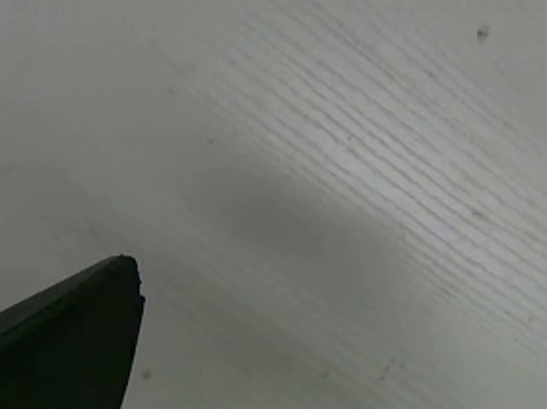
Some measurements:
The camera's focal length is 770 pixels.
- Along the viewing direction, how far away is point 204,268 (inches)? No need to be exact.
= 10
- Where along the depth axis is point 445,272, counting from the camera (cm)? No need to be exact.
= 25
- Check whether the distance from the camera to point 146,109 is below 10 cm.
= nope
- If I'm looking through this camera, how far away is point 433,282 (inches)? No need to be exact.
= 10
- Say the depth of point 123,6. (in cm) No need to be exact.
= 25
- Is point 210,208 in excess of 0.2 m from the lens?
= yep
